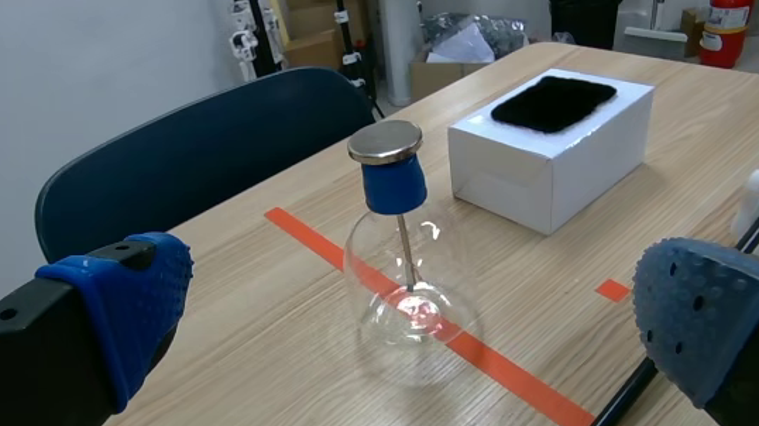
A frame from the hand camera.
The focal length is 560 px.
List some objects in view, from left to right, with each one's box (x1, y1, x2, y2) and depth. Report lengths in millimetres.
- dark blue chair: [35, 68, 374, 262], 649 mm
- white plastic holder: [230, 30, 258, 83], 1822 mm
- white plastic holder: [230, 0, 257, 31], 1776 mm
- white plastic holder: [261, 4, 285, 63], 2125 mm
- cardboard box: [285, 28, 343, 69], 2270 mm
- glass bottle: [344, 120, 477, 351], 365 mm
- cardboard box: [411, 51, 487, 102], 2308 mm
- white box: [449, 69, 655, 234], 461 mm
- cardboard box: [680, 8, 705, 58], 2183 mm

